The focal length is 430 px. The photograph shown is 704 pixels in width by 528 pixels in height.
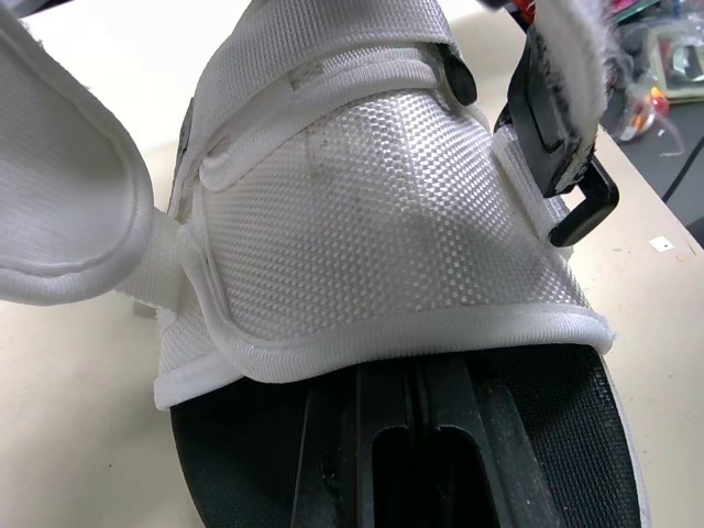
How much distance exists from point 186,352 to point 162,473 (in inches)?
1.74

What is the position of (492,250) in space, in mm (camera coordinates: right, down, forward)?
(24, -2, 75)

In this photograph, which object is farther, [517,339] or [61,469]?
[61,469]

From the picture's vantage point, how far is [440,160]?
0.081 meters

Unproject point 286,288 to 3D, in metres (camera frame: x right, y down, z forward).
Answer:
(-0.012, 0.004, 0.076)

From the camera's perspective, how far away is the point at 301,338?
70 millimetres

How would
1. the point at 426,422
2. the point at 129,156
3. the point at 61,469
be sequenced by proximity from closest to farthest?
the point at 426,422 → the point at 129,156 → the point at 61,469

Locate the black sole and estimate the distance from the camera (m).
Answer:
(549, 430), 0.081 m

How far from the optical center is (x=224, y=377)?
8.3 cm

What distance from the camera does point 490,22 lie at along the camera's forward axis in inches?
9.61

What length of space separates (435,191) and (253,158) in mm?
40

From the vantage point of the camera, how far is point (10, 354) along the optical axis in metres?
0.157

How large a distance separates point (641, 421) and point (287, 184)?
0.312 feet

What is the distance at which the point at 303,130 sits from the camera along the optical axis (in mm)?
87

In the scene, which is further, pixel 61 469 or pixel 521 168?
pixel 61 469

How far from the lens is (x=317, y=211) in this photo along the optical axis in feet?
0.259

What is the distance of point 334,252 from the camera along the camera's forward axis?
74mm

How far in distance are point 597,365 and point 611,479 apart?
21mm
